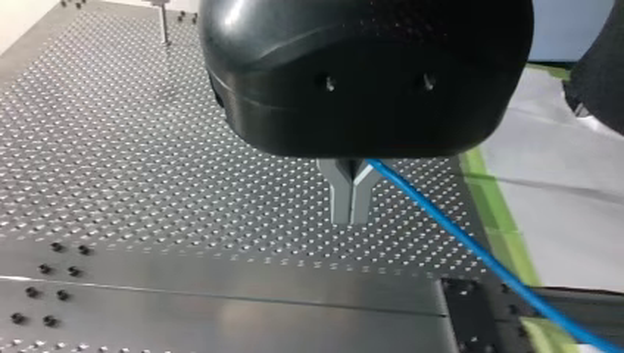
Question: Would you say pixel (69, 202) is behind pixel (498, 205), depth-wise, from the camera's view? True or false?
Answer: false

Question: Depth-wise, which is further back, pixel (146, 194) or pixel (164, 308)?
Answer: pixel (146, 194)

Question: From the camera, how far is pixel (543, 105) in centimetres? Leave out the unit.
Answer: 94.2

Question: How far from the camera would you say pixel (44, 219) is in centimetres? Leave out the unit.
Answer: 53.3

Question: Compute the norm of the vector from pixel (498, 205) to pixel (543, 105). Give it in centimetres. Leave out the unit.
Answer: 39.8

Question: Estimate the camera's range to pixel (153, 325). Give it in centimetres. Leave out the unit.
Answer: 45.5

